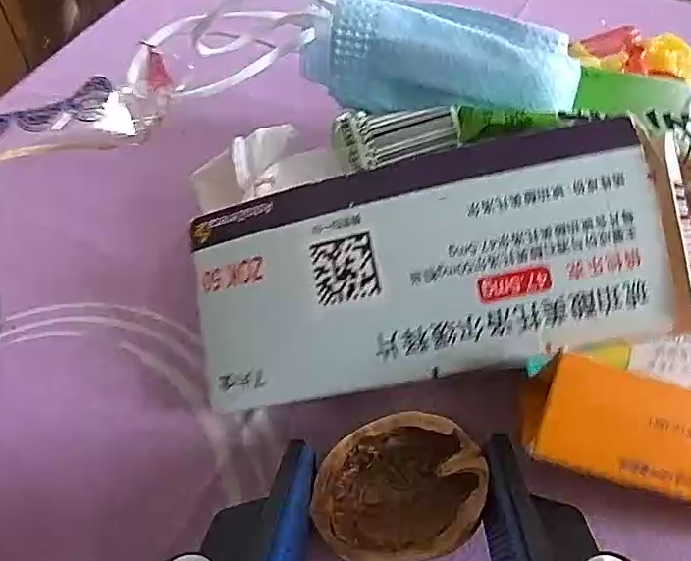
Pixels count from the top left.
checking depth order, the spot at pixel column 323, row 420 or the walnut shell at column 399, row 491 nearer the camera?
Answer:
The walnut shell at column 399, row 491
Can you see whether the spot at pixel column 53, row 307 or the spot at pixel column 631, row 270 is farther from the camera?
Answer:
The spot at pixel column 53, row 307
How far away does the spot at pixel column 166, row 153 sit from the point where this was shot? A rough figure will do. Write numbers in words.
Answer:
Two hundred thirteen millimetres
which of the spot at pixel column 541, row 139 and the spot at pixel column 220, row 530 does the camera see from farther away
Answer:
The spot at pixel column 541, row 139
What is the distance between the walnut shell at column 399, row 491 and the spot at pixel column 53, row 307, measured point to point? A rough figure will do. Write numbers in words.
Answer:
One hundred twenty-four millimetres
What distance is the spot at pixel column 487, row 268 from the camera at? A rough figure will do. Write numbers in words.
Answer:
One hundred fifteen millimetres
